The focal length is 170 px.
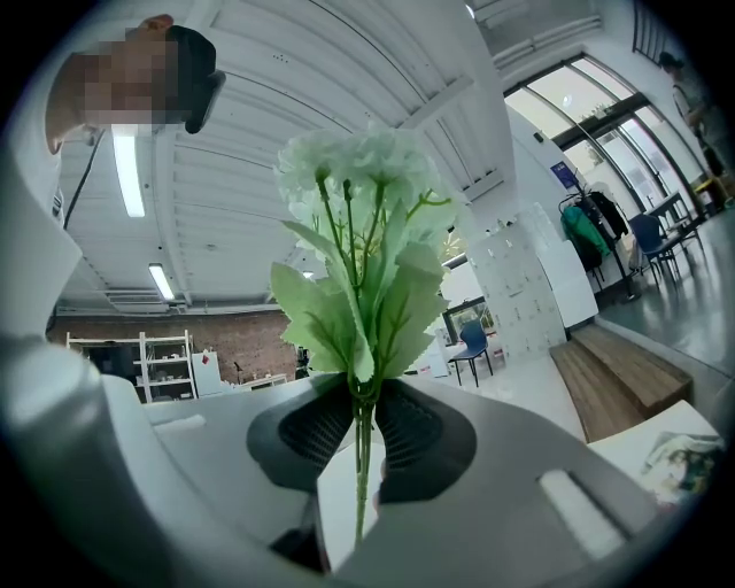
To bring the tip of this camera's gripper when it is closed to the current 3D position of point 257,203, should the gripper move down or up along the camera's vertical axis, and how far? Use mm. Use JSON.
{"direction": "up", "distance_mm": 1106}

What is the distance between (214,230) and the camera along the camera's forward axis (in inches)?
74.37

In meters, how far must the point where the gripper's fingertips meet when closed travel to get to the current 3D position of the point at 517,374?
2.67

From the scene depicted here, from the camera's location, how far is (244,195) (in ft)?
5.42

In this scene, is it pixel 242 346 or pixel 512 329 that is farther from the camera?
pixel 242 346

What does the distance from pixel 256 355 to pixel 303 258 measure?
287.9 cm

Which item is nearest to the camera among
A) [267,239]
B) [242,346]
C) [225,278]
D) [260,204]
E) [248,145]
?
[248,145]

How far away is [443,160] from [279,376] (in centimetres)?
553.0

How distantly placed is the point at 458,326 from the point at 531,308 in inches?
63.63

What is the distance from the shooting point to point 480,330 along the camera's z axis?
87.42 inches

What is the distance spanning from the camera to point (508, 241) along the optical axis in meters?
2.09

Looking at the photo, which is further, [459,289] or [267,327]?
[267,327]

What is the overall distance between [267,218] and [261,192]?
1.556 ft

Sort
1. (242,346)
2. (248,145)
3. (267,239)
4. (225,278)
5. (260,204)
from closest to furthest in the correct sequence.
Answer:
(248,145), (260,204), (267,239), (225,278), (242,346)

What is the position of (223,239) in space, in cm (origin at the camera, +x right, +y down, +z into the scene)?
(-218.2, -72.6, 211.6)

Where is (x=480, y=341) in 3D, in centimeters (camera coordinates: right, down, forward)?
(159.8, 77.2, 218.9)

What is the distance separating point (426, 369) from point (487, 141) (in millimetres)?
3829

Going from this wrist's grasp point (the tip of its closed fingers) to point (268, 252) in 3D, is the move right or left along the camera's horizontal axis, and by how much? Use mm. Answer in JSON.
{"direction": "left", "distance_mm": 1781}

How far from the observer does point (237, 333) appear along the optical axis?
3.75m

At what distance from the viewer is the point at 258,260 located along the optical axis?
293.1 centimetres

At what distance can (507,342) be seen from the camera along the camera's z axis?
207.7 centimetres

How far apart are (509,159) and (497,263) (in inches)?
64.77

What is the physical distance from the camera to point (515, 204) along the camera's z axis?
222.5 centimetres

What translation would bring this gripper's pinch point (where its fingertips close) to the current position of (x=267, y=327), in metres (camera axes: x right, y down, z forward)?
(-2.816, 1.058, 4.259)

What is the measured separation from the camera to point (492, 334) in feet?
8.67

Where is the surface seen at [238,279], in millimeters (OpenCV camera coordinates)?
(-2834, -178, 3265)

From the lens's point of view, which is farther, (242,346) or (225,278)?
(242,346)
